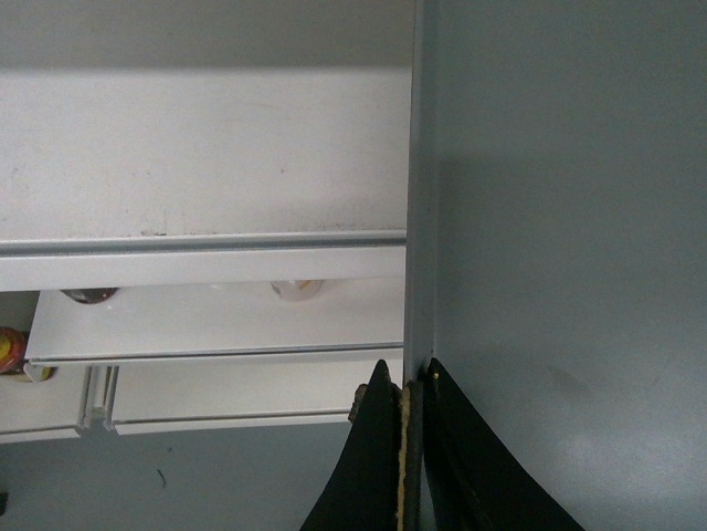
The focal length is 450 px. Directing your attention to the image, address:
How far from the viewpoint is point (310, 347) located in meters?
0.539

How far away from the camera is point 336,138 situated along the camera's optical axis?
28.5 cm

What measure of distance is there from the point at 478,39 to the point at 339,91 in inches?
7.54

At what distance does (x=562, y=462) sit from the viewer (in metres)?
0.101

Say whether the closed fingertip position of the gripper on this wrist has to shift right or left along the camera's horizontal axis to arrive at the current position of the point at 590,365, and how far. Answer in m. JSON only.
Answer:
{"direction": "right", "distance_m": 0.046}

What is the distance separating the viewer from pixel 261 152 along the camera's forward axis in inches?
10.99

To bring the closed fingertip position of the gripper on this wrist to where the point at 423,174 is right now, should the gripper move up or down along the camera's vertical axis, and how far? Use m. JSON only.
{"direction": "up", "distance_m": 0.044}

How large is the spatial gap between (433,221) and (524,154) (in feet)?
0.113

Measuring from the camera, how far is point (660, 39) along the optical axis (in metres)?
0.125

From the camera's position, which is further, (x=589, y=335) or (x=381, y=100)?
(x=381, y=100)

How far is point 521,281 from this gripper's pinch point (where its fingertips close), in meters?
0.040

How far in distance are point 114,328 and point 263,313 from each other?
0.598ft

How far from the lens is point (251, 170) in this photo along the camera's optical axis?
0.273m

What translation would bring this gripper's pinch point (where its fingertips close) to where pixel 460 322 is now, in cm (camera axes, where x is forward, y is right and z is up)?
(0.7, 1.4, 1.2)

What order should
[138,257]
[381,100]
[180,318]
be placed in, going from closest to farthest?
1. [138,257]
2. [381,100]
3. [180,318]

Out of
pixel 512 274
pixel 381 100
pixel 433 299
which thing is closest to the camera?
pixel 433 299

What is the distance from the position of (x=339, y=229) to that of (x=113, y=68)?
20.0 cm

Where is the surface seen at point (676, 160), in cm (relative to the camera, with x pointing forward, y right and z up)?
(11.8, 8.3, 3.1)

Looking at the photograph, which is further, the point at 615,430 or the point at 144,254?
the point at 144,254

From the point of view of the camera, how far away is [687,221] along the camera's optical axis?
0.115 meters

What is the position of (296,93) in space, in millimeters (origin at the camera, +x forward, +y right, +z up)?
(300, -45, 124)

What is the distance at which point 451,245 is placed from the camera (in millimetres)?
116

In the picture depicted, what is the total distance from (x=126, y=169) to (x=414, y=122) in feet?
0.773

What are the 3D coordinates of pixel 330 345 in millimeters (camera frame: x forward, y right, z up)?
(540, -39, -83)

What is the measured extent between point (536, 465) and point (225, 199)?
224 mm

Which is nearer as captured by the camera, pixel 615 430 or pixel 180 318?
pixel 615 430

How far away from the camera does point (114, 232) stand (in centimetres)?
25.3
